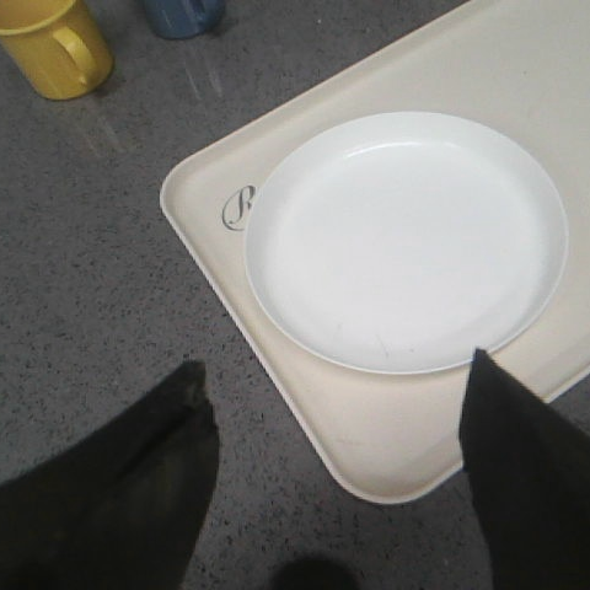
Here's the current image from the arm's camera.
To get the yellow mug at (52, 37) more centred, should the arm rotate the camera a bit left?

yes

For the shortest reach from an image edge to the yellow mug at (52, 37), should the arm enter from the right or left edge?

left

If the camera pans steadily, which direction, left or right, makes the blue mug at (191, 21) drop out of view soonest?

right

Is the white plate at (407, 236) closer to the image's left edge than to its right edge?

no

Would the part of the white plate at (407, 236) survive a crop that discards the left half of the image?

yes

